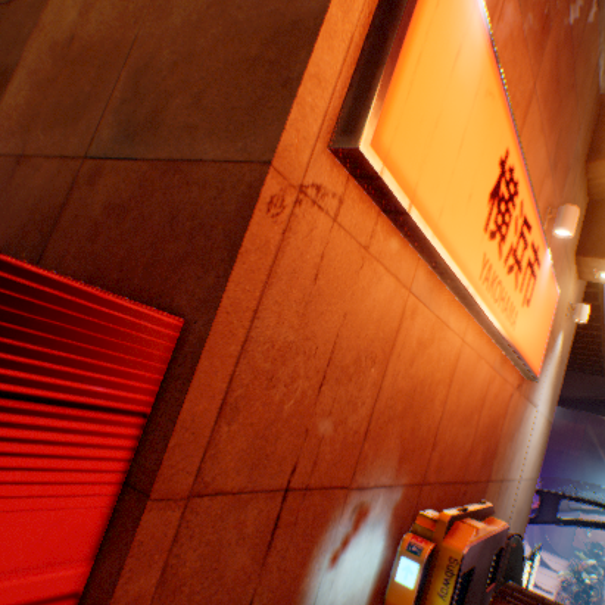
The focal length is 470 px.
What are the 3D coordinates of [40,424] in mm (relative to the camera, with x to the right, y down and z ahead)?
(-888, 429, 1751)

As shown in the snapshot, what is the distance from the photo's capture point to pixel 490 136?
3.74 meters

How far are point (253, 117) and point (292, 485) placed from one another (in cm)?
197

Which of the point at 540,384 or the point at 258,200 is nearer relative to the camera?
the point at 258,200

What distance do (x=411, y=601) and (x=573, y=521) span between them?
17.2 metres

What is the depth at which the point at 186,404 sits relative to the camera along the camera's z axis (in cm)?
201

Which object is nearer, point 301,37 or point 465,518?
point 301,37

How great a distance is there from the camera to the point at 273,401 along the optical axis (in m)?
2.44

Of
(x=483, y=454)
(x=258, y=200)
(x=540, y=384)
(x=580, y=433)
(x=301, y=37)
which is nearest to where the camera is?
(x=258, y=200)

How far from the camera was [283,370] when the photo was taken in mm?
2461

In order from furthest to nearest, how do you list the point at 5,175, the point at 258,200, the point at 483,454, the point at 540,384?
the point at 540,384
the point at 483,454
the point at 5,175
the point at 258,200

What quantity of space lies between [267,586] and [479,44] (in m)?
3.76

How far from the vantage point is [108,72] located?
10.8ft

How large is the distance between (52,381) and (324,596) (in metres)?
2.53

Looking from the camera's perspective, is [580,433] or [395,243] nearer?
[395,243]

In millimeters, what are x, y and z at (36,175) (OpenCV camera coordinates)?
(-1695, -811, 3372)

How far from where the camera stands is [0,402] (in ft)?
5.40

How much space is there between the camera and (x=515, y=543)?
22.5 ft

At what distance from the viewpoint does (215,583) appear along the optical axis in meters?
2.32

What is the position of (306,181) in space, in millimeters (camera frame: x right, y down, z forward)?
(39, -588, 2364)

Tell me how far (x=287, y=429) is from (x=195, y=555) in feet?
2.40

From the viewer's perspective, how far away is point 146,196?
262 centimetres

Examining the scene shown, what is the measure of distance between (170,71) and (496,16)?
2826mm
